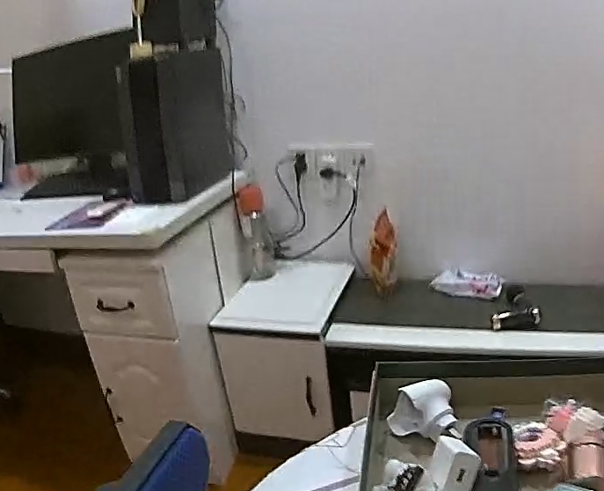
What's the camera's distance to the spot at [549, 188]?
It's roughly 53.7 in from the lens.
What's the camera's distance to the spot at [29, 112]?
It's roughly 62.8 in from the lens.
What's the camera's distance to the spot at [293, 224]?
It's roughly 63.7 in from the lens.
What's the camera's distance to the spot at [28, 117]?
It's roughly 63.0 in from the lens.
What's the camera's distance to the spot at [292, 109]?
It's roughly 59.5 in from the lens.
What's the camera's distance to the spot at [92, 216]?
It's roughly 51.6 in from the lens.
